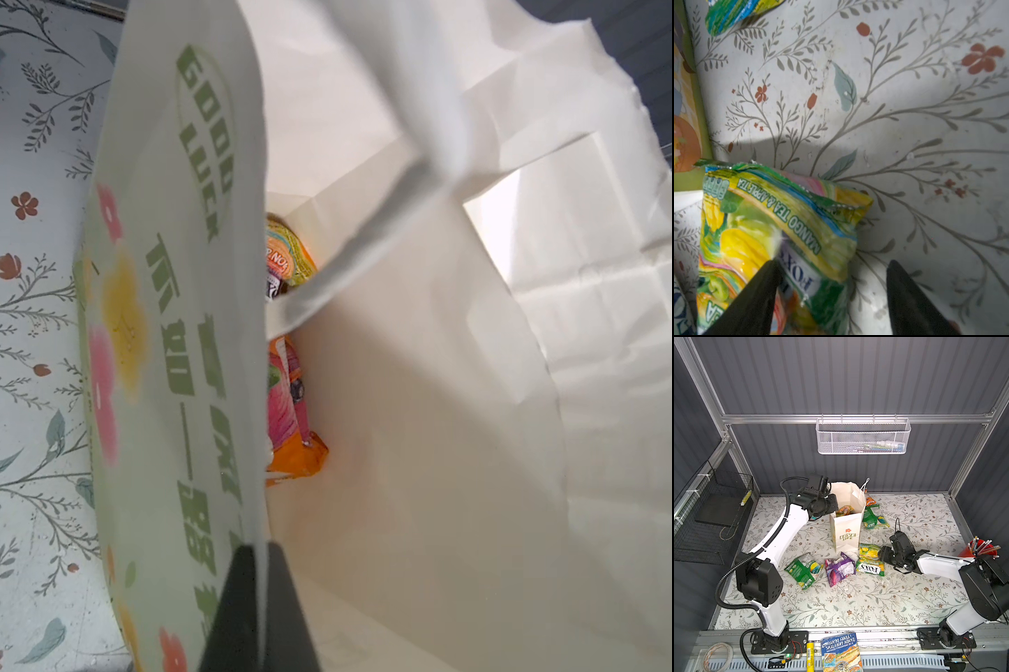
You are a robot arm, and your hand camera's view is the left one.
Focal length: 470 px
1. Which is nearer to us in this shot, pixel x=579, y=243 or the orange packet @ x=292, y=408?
pixel x=579, y=243
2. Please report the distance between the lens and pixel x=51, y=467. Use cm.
27.0 cm
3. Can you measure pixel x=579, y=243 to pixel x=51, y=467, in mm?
293 mm
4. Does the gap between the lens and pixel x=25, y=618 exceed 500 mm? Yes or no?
no
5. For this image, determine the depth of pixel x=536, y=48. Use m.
0.140 m
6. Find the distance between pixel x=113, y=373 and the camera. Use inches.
6.0 in
